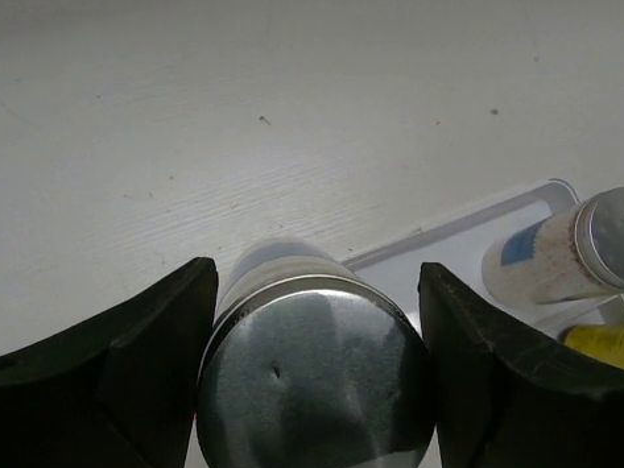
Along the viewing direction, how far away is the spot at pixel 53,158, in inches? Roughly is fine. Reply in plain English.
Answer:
The spot at pixel 53,158 lies at roughly 16 in from the camera.
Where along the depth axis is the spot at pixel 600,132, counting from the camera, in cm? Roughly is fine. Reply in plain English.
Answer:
Measured from the camera, the spot at pixel 600,132 is 46 cm away.
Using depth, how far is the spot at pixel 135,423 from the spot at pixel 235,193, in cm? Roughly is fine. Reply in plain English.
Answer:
The real-world distance between the spot at pixel 135,423 and the spot at pixel 235,193 is approximately 33 cm.
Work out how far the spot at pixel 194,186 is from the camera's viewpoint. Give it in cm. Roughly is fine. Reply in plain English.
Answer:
The camera sees the spot at pixel 194,186 at a depth of 42 cm.
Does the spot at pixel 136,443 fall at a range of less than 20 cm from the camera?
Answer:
Yes
